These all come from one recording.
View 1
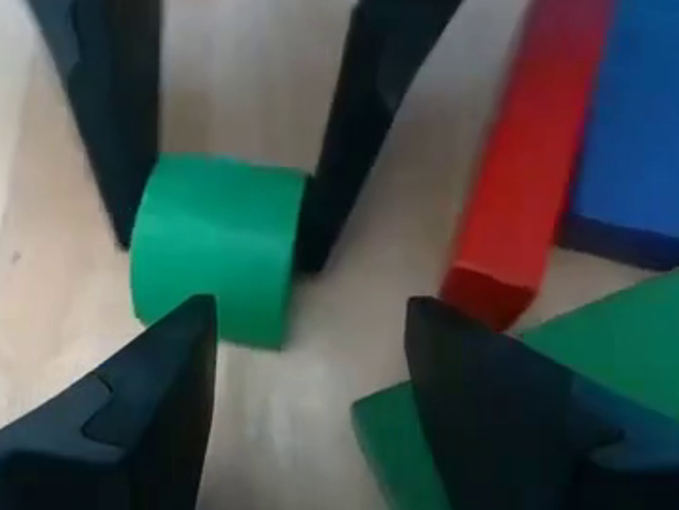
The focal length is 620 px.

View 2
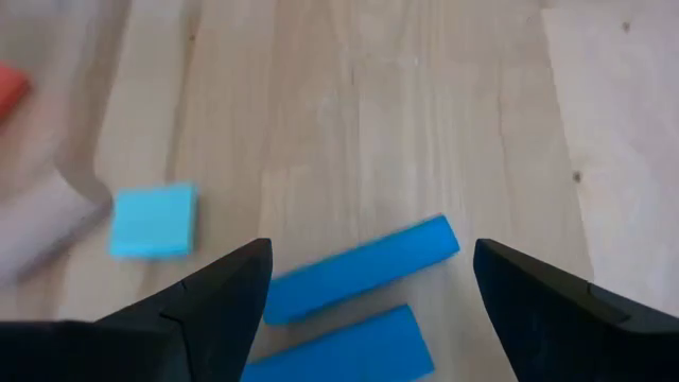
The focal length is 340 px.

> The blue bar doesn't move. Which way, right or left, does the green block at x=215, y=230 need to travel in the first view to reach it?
right
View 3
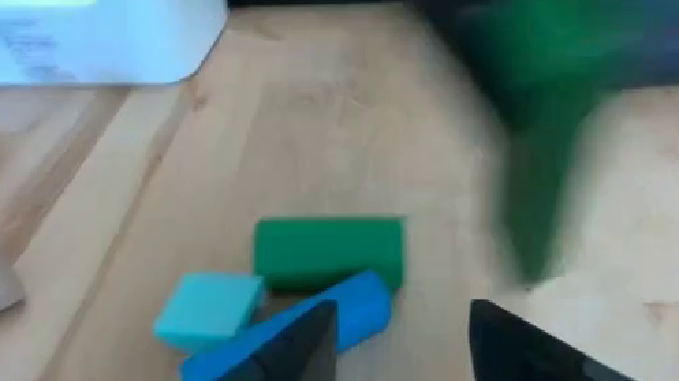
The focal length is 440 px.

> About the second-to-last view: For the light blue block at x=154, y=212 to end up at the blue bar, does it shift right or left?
right
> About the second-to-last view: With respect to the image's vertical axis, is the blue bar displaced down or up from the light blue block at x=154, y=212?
down
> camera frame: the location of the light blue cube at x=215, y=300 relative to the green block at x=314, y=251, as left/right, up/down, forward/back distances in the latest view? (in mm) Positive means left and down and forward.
(38, 18, -4)
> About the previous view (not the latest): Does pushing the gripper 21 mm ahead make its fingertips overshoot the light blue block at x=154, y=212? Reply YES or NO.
NO
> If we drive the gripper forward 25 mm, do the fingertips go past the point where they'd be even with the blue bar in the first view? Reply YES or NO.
YES
